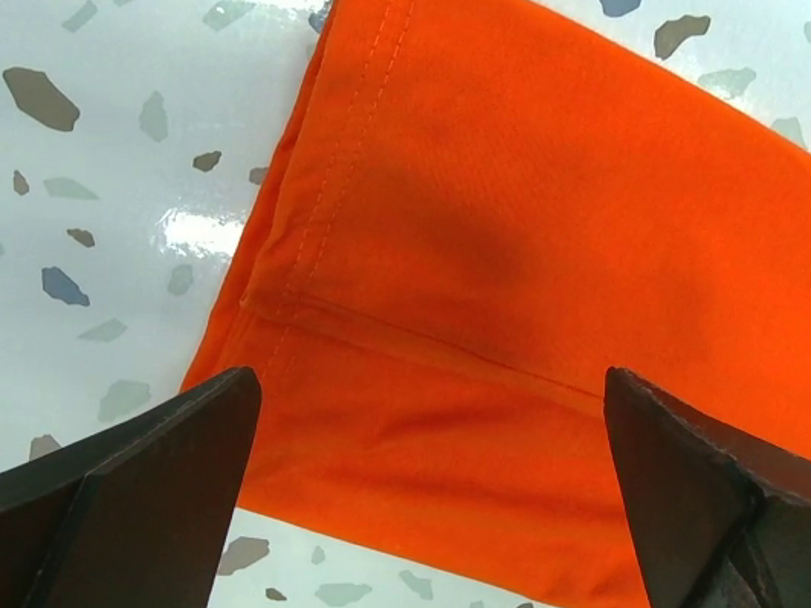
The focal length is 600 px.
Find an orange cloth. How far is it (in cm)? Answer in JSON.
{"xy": [507, 211], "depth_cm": 18.7}
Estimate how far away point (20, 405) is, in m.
0.19
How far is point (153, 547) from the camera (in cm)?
9.6
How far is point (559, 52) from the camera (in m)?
0.18
